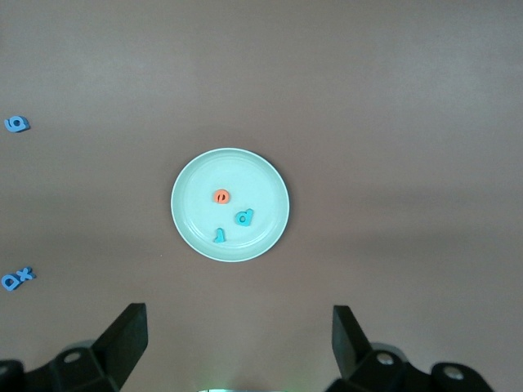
What is the lateral distance, with direction, from the gripper tips to the blue plate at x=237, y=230?
Left by 32 millimetres

Measured only along the gripper's pointing direction, how far away from the fingertips is the blue plate?
396 millimetres

